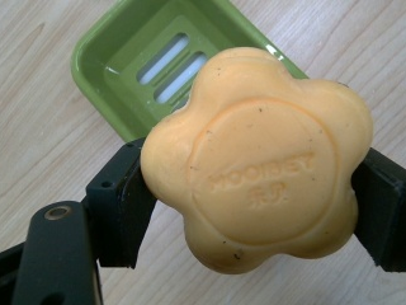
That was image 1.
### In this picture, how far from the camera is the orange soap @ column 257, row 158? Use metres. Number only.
0.058

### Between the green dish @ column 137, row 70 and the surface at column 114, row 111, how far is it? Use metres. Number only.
0.039

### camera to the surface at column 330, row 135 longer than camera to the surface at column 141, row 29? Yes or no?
no

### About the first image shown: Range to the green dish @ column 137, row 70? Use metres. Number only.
0.177

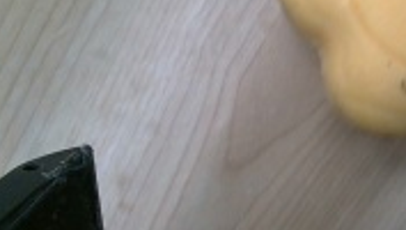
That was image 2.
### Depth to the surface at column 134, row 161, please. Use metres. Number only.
0.141

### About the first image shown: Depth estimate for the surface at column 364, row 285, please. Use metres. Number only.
0.158

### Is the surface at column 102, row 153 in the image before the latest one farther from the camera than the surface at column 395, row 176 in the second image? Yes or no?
yes

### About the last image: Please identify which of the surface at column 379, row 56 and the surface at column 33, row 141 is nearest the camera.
surface at column 379, row 56

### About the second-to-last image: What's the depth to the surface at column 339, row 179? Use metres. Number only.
0.061

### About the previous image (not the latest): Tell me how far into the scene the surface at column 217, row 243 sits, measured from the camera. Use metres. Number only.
0.064

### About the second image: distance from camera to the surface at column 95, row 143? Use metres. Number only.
0.144

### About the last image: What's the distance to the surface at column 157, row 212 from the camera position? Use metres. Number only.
0.140

